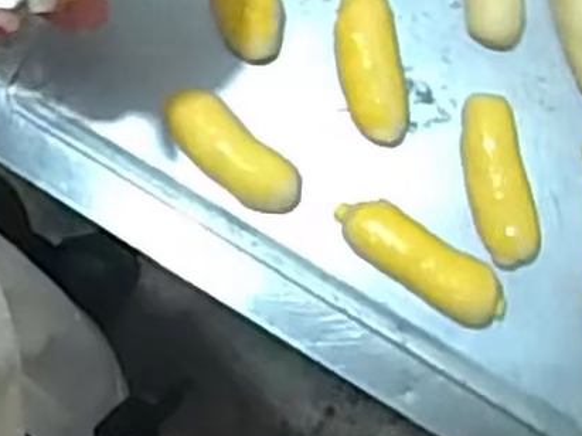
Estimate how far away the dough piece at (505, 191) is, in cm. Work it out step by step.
Opposite edges: (474, 94), (516, 268)
Actual size ≈ 8.1 cm
Size in pixels = √((516 − 474)² + (268 − 94)²) = 179 px
Focal length ≈ 1070 px
Depth = focal length × actual size ÷ size in pixels = 1070 × 8.1 ÷ 179 = 48.4 cm
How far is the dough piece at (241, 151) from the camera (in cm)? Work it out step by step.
Opposite edges: (169, 97), (293, 210)
Actual size ≈ 7.7 cm
Size in pixels = √((293 − 169)² + (210 − 97)²) = 168 px
Depth = focal length × actual size ÷ size in pixels = 1070 × 7.7 ÷ 168 = 49.0 cm
